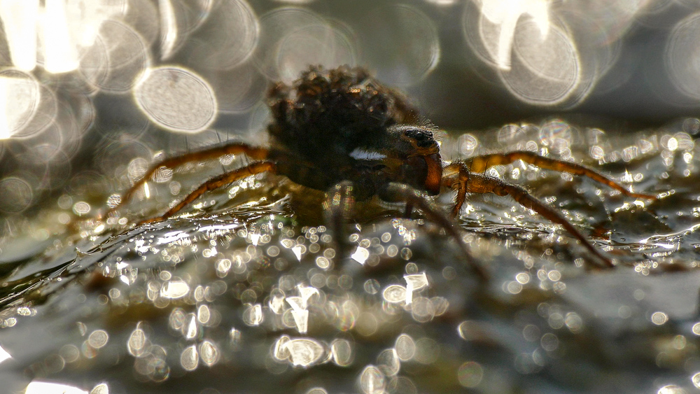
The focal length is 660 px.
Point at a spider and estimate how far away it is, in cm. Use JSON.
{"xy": [368, 155], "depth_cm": 2.5}
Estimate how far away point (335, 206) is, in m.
0.022
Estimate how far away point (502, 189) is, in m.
0.023
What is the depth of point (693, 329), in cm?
1.8
